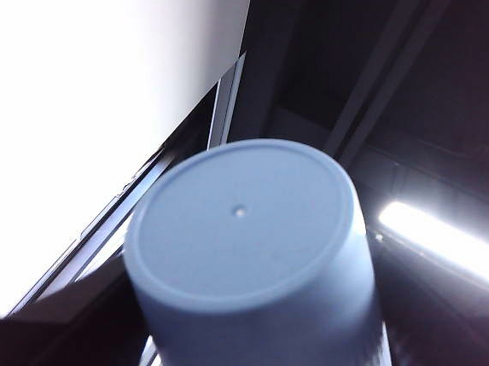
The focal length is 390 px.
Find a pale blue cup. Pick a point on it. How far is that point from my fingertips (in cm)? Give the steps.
Where the fingertips would meet: at (266, 240), depth ~ 13.3 cm
Pale blue cup: at (244, 229), depth ~ 8.8 cm
Ahead = object depth - fingertip depth = 8.8 - 13.3 = -4.5 cm
Right of the fingertips ~ -0.5 cm
Down from the fingertips ~ -1.1 cm
Straight-line distance = sqrt(ahead**2 + right**2 + down**2) = sqrt((-4.5)**2 + (-0.5)**2 + (-1.1)**2) = 4.7 cm
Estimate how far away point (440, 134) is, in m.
2.572
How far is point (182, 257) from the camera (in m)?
0.085
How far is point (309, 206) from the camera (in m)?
0.091
